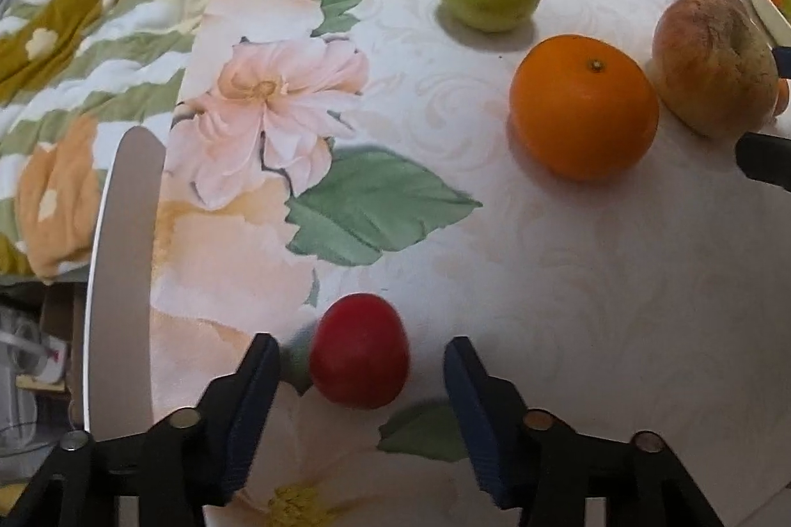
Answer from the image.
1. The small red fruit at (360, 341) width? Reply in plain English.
Probably around 1in.
